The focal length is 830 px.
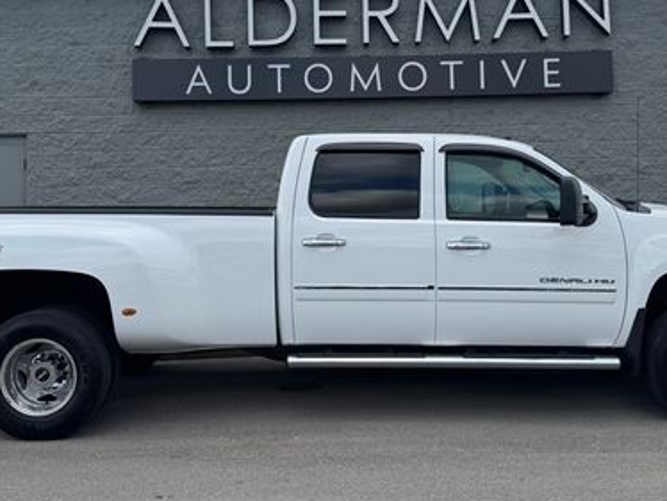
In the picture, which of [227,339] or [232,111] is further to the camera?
[232,111]

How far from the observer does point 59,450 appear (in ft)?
18.5

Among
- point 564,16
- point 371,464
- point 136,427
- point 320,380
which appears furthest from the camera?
point 564,16

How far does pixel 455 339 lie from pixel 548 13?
23.0ft

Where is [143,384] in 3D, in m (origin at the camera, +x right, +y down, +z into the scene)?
(-1.74, 1.22, 7.74)

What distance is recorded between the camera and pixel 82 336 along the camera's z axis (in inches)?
227

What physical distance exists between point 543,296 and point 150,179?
269 inches

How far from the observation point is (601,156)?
11.3 metres

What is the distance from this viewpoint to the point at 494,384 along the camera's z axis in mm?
7463

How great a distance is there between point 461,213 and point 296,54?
19.9 ft

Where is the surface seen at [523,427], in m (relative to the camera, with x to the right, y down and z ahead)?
(1.36, 1.26, 6.07)

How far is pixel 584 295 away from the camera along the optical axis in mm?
5921

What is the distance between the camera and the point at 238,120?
1132cm

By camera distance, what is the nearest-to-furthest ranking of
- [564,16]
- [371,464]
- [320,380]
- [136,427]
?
[371,464] → [136,427] → [320,380] → [564,16]

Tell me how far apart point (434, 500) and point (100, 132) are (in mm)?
8253

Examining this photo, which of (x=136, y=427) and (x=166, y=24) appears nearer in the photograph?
(x=136, y=427)

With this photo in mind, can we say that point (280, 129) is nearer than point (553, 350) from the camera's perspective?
No

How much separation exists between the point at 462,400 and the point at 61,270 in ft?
10.9

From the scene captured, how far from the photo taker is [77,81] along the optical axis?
37.2 feet

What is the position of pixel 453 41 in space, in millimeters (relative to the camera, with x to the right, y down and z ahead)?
(1667, -2888, 11397)

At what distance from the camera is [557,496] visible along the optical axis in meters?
4.62

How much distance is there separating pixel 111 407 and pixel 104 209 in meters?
1.81

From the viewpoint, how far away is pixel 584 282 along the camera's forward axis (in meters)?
5.92
